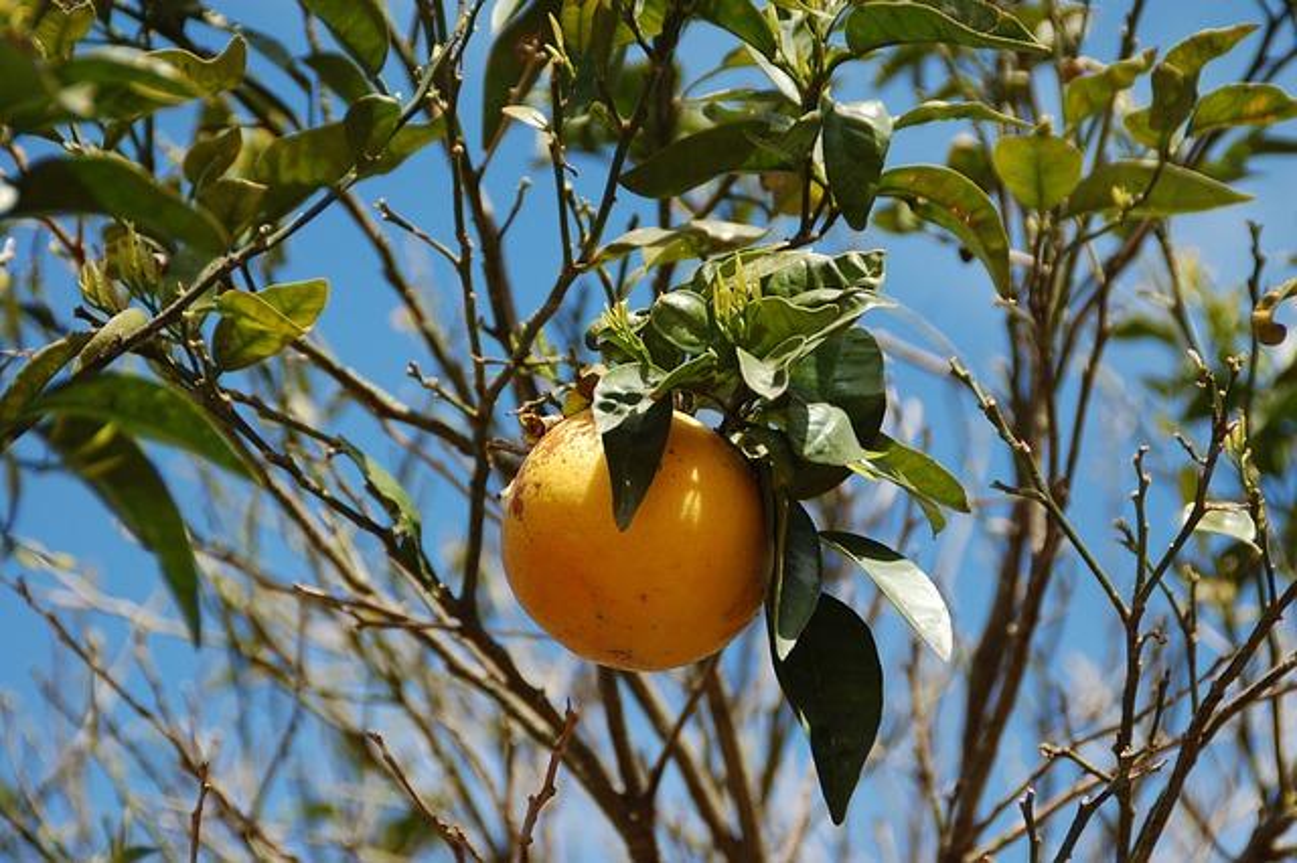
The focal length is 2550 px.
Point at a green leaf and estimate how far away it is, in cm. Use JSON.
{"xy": [835, 695], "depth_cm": 77.1}
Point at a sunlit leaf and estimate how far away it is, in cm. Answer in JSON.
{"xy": [134, 501], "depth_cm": 62.0}
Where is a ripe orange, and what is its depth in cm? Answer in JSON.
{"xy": [639, 564], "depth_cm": 75.8}
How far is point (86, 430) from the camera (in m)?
0.631
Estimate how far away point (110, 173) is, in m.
0.584
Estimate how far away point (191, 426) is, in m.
0.604
